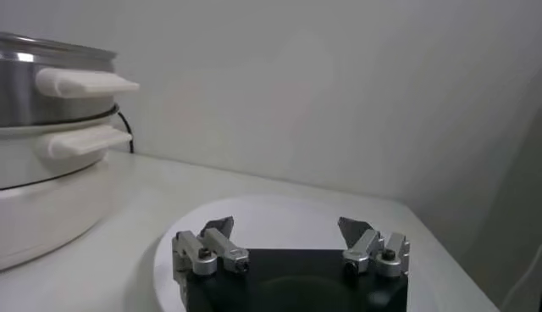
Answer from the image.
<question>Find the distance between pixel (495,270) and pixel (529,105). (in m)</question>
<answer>0.366 m</answer>
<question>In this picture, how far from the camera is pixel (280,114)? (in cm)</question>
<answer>57.8 cm</answer>
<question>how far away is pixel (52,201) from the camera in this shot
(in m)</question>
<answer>0.284 m</answer>
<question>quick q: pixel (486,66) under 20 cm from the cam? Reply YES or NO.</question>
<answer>NO</answer>
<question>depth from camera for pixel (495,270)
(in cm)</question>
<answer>62.2 cm</answer>
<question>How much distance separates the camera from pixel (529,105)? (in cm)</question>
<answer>52.7 cm</answer>
